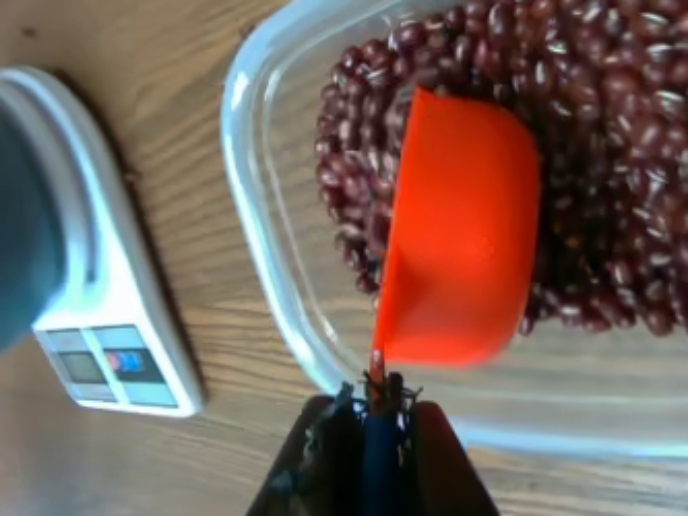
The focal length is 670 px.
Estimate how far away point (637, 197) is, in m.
0.152
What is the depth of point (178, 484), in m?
0.436
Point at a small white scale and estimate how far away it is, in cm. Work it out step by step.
Pixel: (104, 329)
Edges: (7, 69), (138, 412)
Size in pixels = √((138 - 7)² + (412 - 69)²) = 367 px
Actual size ≈ 21.6 cm
Distance = focal length × actual size / size in pixels = 670 × 21.6 / 367 = 39.4 cm
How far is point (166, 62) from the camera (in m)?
0.323
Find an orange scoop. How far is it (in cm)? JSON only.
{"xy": [467, 277], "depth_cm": 13.6}
